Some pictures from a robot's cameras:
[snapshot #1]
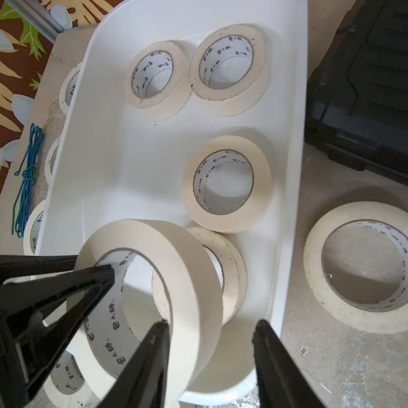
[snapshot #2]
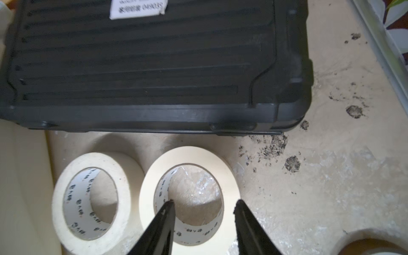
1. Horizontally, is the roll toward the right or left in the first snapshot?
Right
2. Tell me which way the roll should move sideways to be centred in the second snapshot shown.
Right
